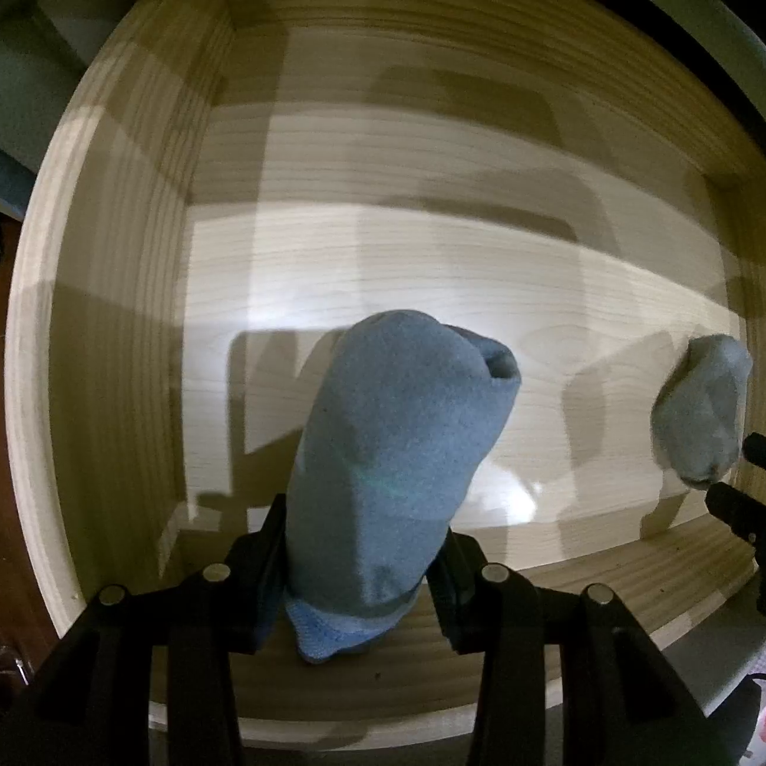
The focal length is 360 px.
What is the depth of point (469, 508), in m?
0.140
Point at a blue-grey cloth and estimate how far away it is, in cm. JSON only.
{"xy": [414, 400], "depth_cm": 6.7}
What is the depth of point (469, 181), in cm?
12.8
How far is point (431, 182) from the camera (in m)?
0.127
